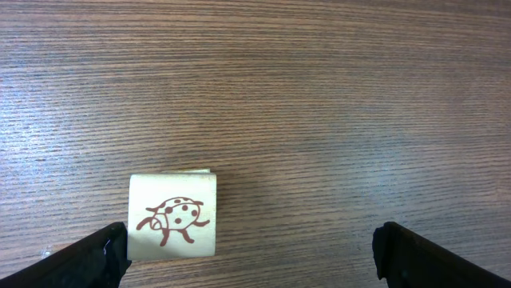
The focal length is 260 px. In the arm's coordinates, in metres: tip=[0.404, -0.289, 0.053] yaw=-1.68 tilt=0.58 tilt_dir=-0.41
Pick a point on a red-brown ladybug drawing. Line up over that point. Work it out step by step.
Red-brown ladybug drawing: at (172, 226)
Spot straight below the gripper: (233, 210)
Offset right in the picture ≈ -0.029 m
Offset up in the picture ≈ 0.004 m
Picture right, in the arm's axes = (cos(yaw), sin(yaw)) = (cos(-1.68), sin(-1.68)) = (-0.109, -0.994)
Picture up, in the arm's axes = (-sin(yaw), cos(yaw)) = (0.994, -0.109)
Move = offset right * picture right + offset up * picture up = -0.029 * (-0.109, -0.994) + 0.004 * (0.994, -0.109) = (0.007, 0.028) m
Target = tip + move = (0.404, -0.289) + (0.007, 0.028) = (0.411, -0.261) m
Length of the move = sqrt(0.007^2 + 0.028^2) = 0.029 m
Lined up before the move (within 0.02 m)? 0.029 >= 0.02, so no
